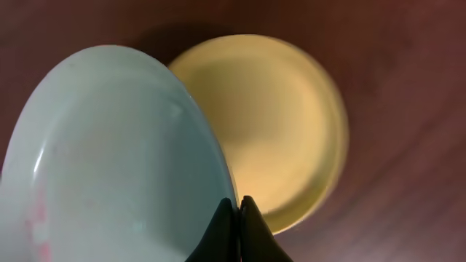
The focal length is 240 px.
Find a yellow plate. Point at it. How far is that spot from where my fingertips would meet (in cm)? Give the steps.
Where the fingertips would meet: at (230, 216), depth ≈ 9.5 cm
Yellow plate: at (263, 90), depth ≈ 23.2 cm
Forward = object depth − fingertip depth = 23.2 − 9.5 = 13.7 cm
Right of the fingertips ≈ 3.2 cm
Down from the fingertips ≈ -7.3 cm
Total distance = √(forward² + right² + down²) = √(13.7² + 3.2² + (-7.3)²) = 15.8 cm
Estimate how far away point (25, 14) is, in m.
0.319
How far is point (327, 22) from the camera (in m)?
0.231
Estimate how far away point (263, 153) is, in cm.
22.5
